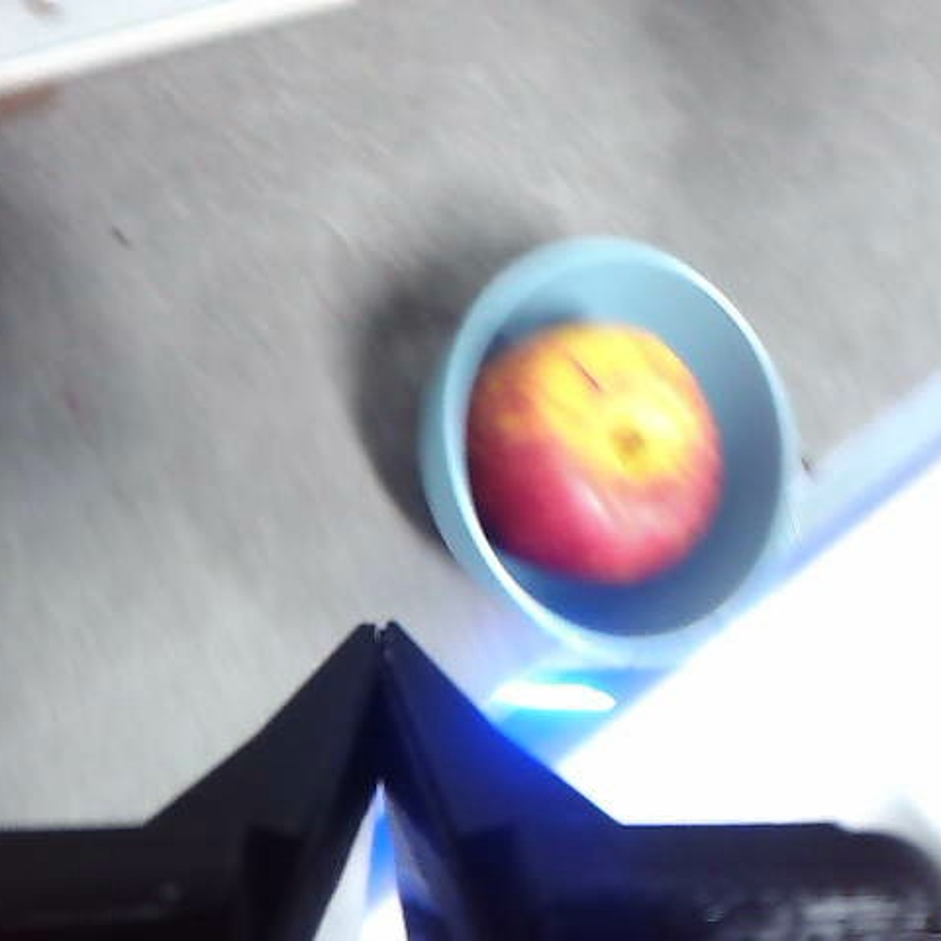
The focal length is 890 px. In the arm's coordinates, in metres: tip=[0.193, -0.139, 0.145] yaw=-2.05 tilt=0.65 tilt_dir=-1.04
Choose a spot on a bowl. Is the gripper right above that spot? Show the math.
Bowl: pixel (755, 375)
Going straight down, the gripper lands at: (194, 662)
Offset right in the picture ~ 0.165 m
Offset up in the picture ~ 0.087 m
Picture right, in the arm's axes = (cos(yaw), sin(yaw)) = (cos(-2.05), sin(-2.05)) = (-0.461, -0.887)
Picture up, in the arm's axes = (-sin(yaw), cos(yaw)) = (0.887, -0.461)
Move = offset right * picture right + offset up * picture up = 0.165 * (-0.461, -0.887) + 0.087 * (0.887, -0.461) = (0.001, -0.186) m
Target = tip + move = (0.193, -0.139) + (0.001, -0.186) = (0.194, -0.325) m
Length of the move = sqrt(0.001**2 + (-0.186)**2) = 0.186 m
Lined up (within 0.02 m)? 0.186 >= 0.02, so no
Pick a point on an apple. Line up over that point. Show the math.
Apple: pixel (596, 451)
Going straight down, the gripper lands at: (194, 662)
Offset right in the picture ~ 0.094 m
Offset up in the picture ~ 0.055 m
Picture right, in the arm's axes = (cos(yaw), sin(yaw)) = (cos(-2.05), sin(-2.05)) = (-0.461, -0.887)
Picture up, in the arm's axes = (-sin(yaw), cos(yaw)) = (0.887, -0.461)
Move = offset right * picture right + offset up * picture up = 0.094 * (-0.461, -0.887) + 0.055 * (0.887, -0.461) = (0.005, -0.109) m
Target = tip + move = (0.193, -0.139) + (0.005, -0.109) = (0.198, -0.248) m
Length of the move = sqrt(0.005**2 + (-0.109)**2) = 0.109 m
Lined up to begin with (within 0.02 m)? 0.109 >= 0.02, so no
